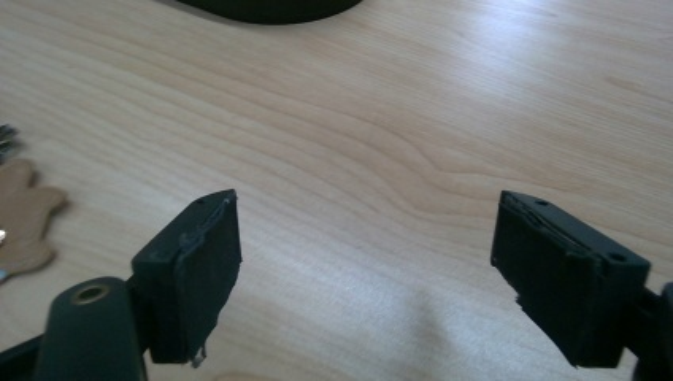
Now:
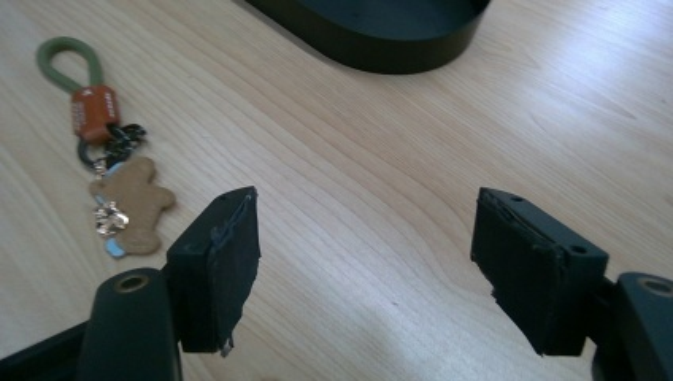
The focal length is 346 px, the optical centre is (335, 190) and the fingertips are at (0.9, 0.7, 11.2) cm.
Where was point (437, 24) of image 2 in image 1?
out of view
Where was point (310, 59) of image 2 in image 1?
[211, 25]
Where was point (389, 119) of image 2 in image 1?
[310, 64]
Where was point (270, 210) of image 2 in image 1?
[189, 183]
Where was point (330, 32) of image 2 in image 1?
out of view
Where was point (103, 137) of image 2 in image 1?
out of view
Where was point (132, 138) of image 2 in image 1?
[4, 143]
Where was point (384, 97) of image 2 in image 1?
[300, 45]
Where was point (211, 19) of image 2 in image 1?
[89, 6]
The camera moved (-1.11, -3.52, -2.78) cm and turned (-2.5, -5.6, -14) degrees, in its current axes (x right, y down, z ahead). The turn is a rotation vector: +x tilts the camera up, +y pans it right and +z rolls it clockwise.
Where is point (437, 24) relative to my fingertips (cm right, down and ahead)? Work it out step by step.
Match in image 1: out of view, so can't triangulate
Depth ≈ 27.4 cm
Right of the camera = (x - centre x) * depth / focal length = (437 - 335) * 27.4 / 346 = 8.1 cm
Down from the camera = (y - centre y) * depth / focal length = (24 - 190) * 27.4 / 346 = -13.1 cm
From the fingertips = (right, down, depth) - fingertips = (8.1, -13.1, 27.4) - (0.9, 0.7, 11.2) = (7.2, -13.8, 16.2) cm
Is that point where the fingertips would close? no
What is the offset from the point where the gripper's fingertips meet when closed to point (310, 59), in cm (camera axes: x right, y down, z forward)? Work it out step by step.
Match in image 1: (211, 25)
Lens distortion: small
With the camera's turn undone = (211, 25) rotated by (2.5, 5.6, 14) degrees = (290, -11)
Disparity in y = -11 - 59 = -70 px
Pixels from centre = -11 - 190 = -201 px
Depth = (focal length * move down - pixels from centre * move ahead) / disparity = (346 * (-3.52) - (-201) * (-2.78)) / (-70) = (-1217.92 - 558.78) / (-70) = -1776.7 / (-70) = 25.4 cm
Right of the camera = (x - centre x) * depth / focal length = (310 - 335) * 25.4 / 346 = -1.8 cm
Down from the camera = (y - centre y) * depth / focal length = (59 - 190) * 25.4 / 346 = -9.6 cm
From the fingertips = (right, down, depth) - fingertips = (-1.8, -9.6, 25.4) - (0.9, 0.7, 11.2) = (-2.7, -10.3, 14.2) cm
Is that point where the fingertips would close? no
